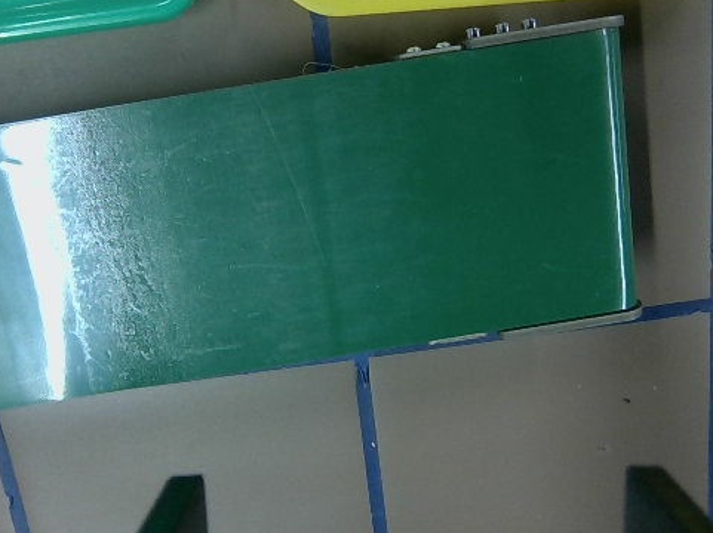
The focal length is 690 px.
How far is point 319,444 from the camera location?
46.6 centimetres

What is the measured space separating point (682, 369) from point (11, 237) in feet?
1.37

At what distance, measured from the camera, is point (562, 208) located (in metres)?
0.35

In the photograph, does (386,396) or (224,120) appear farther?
(386,396)

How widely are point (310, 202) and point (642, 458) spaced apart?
0.997 feet

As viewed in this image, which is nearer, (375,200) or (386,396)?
(375,200)

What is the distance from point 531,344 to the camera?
0.45 m

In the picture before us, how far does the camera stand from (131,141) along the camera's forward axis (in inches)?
13.41

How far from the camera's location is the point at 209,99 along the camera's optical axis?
33.6 centimetres

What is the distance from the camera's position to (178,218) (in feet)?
1.16

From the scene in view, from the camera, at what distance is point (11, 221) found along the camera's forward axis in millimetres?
350

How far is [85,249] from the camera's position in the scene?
355mm

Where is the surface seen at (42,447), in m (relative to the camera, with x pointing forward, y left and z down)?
(0.459, 0.207, 0.119)

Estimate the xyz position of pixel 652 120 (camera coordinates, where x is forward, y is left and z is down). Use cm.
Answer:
(41.0, -18.0, -8.9)

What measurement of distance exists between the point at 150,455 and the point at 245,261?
183 mm

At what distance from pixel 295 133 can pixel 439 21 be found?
0.12m

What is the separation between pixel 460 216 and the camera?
13.97 inches

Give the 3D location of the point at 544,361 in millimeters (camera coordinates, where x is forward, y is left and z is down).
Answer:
(454, -124, 63)

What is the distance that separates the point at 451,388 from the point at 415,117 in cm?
19.7

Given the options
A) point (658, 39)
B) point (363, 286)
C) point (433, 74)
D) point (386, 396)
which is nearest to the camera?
point (433, 74)

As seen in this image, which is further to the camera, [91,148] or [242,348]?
[242,348]

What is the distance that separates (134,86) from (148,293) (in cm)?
12.6

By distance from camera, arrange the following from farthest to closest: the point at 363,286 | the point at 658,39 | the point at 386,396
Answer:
the point at 386,396 > the point at 658,39 > the point at 363,286
